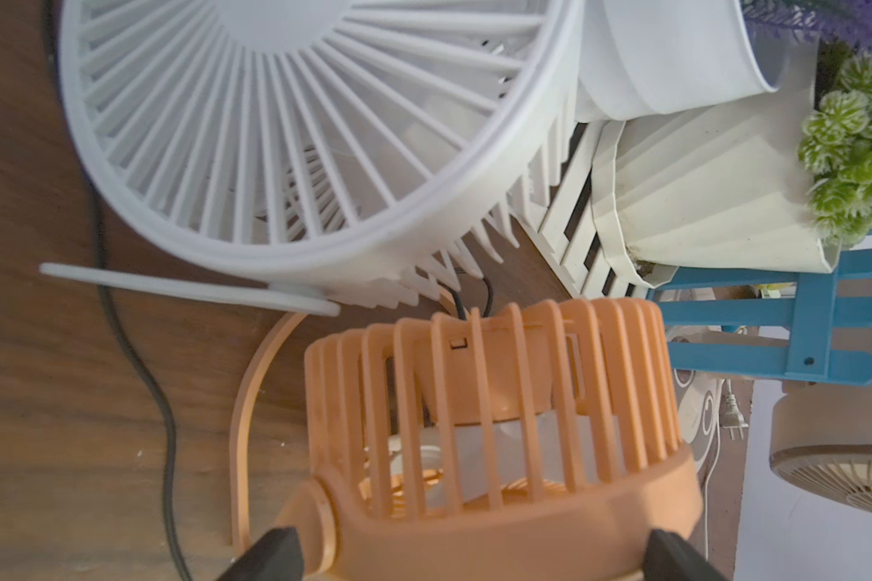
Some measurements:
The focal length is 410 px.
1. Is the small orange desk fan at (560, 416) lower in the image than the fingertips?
No.
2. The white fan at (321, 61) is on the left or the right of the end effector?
Left.
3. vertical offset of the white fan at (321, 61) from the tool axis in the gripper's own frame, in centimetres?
Up by 9.0 centimetres.
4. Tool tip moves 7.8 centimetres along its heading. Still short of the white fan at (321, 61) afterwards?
No.
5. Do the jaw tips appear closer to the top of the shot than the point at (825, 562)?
Yes.
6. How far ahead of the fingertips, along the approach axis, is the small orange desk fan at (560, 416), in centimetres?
Approximately 1.1 centimetres.
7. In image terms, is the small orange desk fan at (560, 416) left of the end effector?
No.
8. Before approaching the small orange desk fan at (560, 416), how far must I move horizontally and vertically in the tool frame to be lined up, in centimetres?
Right by 2.1 centimetres and up by 2.2 centimetres.
